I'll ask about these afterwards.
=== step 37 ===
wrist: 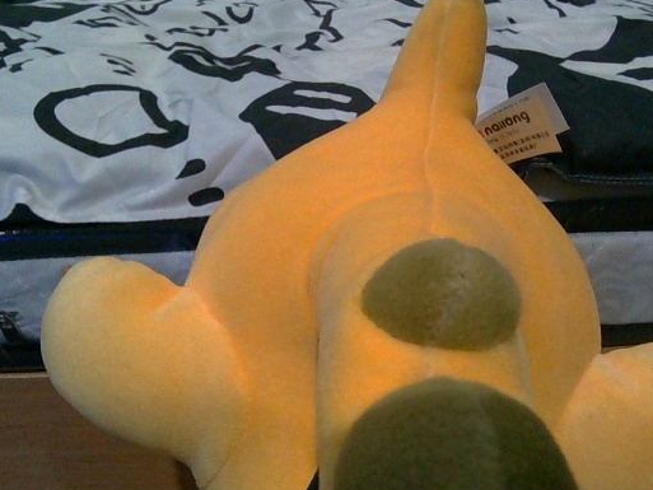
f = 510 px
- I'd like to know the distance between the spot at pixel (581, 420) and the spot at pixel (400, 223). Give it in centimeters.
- 6.4 cm.
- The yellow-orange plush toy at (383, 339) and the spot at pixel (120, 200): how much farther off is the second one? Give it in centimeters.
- 17.6 cm.
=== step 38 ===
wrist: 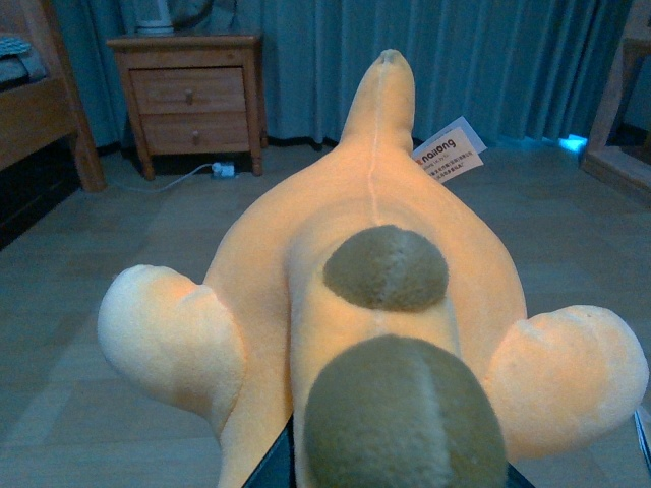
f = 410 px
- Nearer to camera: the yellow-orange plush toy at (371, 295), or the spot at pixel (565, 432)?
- The yellow-orange plush toy at (371, 295).
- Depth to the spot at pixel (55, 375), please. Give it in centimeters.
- 76.3 cm.
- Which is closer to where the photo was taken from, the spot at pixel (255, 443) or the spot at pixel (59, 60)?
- The spot at pixel (255, 443).
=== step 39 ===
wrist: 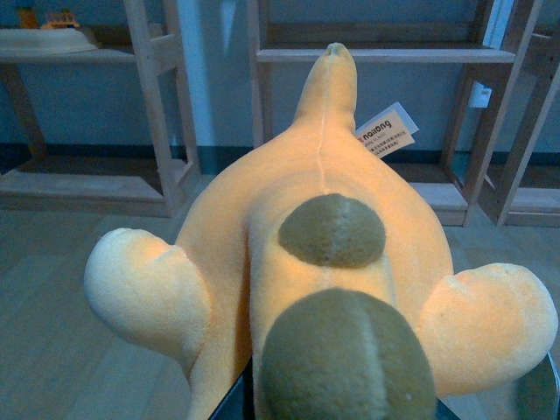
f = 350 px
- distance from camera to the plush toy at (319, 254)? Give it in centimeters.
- 6.7 cm.
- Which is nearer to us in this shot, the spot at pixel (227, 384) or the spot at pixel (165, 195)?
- The spot at pixel (227, 384).
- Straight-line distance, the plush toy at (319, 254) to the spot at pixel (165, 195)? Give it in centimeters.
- 108.8 cm.
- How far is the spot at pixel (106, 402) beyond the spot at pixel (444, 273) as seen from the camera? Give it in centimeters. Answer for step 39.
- 48.7 cm.
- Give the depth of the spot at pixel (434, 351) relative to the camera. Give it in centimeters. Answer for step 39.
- 11.1 cm.
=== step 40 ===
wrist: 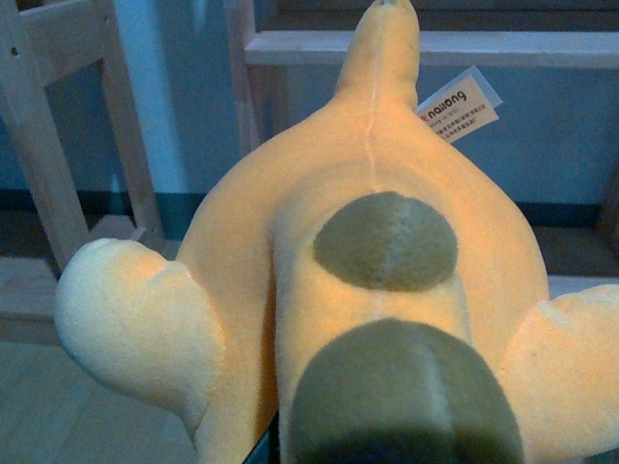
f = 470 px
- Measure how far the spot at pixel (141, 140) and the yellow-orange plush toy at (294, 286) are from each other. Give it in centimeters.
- 87.7 cm.
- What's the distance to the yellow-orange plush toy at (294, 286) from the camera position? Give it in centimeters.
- 7.4 cm.
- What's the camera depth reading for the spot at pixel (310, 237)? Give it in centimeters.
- 7.7 cm.
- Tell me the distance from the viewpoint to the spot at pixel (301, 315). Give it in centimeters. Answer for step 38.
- 7.6 cm.
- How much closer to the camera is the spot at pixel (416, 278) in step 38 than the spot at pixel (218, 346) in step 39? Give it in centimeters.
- 4.7 cm.
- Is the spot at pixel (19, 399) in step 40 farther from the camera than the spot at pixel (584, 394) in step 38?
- Yes.
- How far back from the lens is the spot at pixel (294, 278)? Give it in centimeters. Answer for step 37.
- 11.4 cm.
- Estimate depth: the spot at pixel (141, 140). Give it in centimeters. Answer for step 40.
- 87.3 cm.
